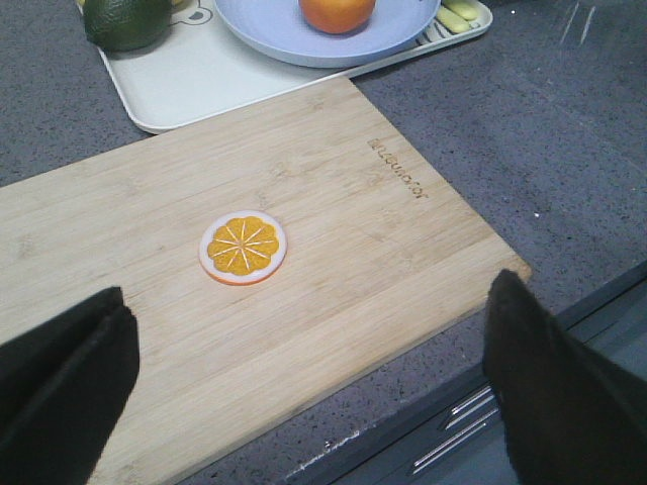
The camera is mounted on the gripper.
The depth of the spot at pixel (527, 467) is 0.086 meters.
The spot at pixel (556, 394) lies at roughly 0.079 meters from the camera.
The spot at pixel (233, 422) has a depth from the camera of 0.262 meters.
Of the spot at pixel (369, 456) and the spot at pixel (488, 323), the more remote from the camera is the spot at pixel (369, 456).
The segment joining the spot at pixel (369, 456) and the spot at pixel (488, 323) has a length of 0.224 meters.
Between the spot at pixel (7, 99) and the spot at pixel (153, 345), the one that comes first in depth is the spot at pixel (153, 345).
